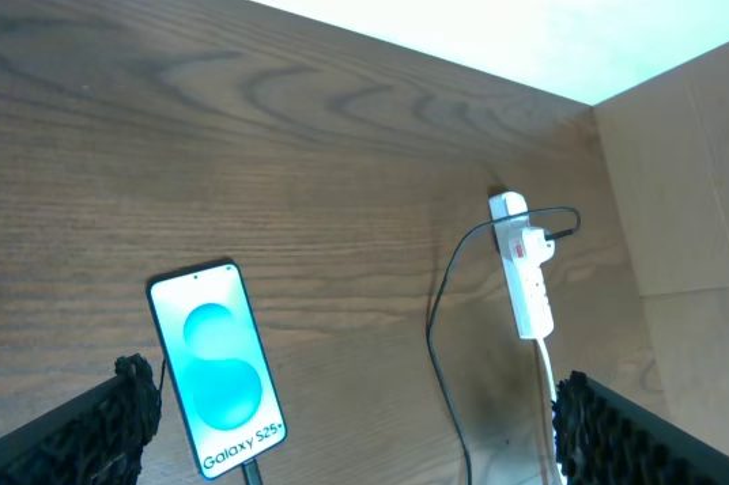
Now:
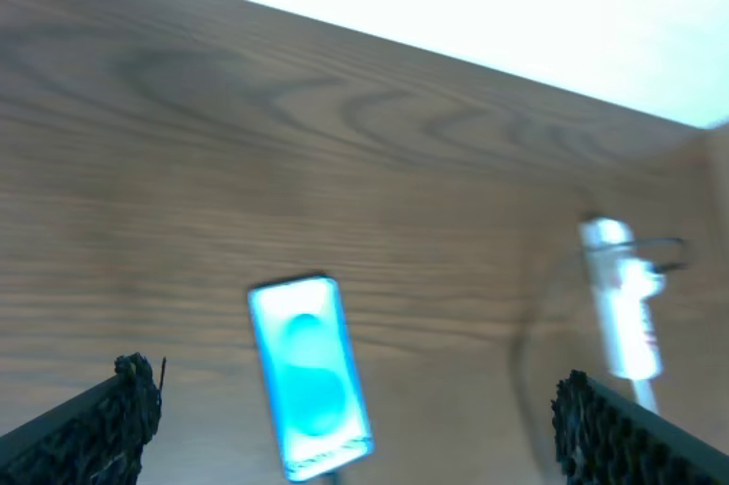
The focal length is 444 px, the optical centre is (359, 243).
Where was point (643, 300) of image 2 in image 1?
[540, 265]
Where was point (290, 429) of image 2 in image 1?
[199, 425]
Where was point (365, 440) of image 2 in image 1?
[280, 427]
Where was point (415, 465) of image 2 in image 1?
[334, 443]
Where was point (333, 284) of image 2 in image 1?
[240, 271]
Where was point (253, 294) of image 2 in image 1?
[152, 287]
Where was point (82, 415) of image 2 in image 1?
on the gripper
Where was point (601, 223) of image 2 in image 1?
[505, 196]
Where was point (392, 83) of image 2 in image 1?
[293, 58]
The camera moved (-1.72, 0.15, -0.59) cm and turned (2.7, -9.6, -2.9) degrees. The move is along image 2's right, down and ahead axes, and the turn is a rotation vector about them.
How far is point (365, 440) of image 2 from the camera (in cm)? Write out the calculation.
In image 1: (280, 427)
Lens distortion: small
Corrected for the turn = (280, 427) rotated by (-2.7, 9.6, 2.9) degrees = (345, 446)
Disparity in x = 345 − 365 = -20 px
Pixels from centre = 345 − 359 = -14 px
Depth = (focal length × move right − pixels from centre × move ahead) ÷ disparity = (444 × (-1.72) − (-14) × (-0.59)) ÷ (-20) = (-763.68 − 8.26) ÷ (-20) = -771.94 ÷ (-20) = 38.6 cm
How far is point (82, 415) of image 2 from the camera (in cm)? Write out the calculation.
In image 1: it moves with the camera, so can't triangulate
Depth ≈ 7.6 cm
